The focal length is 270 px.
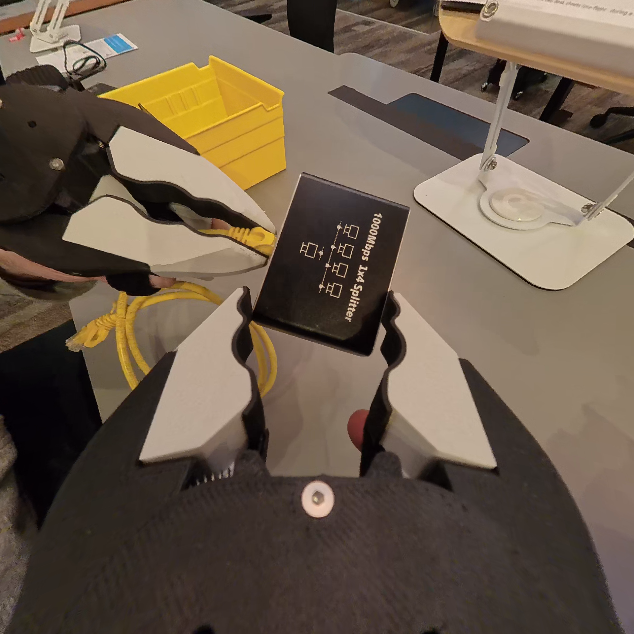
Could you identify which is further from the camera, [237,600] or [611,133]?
[611,133]

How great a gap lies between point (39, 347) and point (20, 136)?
0.313m

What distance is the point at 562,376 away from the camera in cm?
24.4

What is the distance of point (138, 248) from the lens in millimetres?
127

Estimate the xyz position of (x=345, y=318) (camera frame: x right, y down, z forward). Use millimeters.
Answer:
(14, 1, 130)

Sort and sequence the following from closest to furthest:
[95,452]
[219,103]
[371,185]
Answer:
[95,452] → [371,185] → [219,103]

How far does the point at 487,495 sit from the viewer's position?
0.054 metres

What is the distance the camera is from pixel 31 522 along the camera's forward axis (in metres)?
0.216

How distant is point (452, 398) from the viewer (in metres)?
0.075

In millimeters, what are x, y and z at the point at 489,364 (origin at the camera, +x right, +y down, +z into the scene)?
(165, 46, 255)

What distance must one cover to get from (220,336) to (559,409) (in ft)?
0.950

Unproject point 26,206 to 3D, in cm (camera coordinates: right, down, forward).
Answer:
(-13.1, -5.0, 12.0)

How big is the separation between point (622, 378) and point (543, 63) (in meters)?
0.283

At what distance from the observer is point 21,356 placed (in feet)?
1.055

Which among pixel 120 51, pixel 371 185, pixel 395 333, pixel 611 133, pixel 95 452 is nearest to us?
pixel 95 452

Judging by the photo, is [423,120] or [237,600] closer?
[237,600]

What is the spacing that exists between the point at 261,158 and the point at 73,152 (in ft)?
1.023

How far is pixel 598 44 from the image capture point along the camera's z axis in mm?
191

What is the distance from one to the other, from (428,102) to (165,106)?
1.563ft

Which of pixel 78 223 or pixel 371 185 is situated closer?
pixel 78 223

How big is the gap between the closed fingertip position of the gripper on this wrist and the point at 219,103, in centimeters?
52.5

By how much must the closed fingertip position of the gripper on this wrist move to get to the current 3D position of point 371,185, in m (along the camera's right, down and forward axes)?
(0.082, -0.185, 0.251)

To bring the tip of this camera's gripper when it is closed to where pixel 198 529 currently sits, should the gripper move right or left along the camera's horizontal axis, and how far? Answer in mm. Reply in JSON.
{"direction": "left", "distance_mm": 21}

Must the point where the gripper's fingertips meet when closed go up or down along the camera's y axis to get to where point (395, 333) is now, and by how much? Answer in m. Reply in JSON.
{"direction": "down", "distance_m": 0.021}

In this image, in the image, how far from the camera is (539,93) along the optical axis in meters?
1.817

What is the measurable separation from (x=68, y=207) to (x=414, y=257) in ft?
1.024

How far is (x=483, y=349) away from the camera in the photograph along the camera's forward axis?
0.263 m
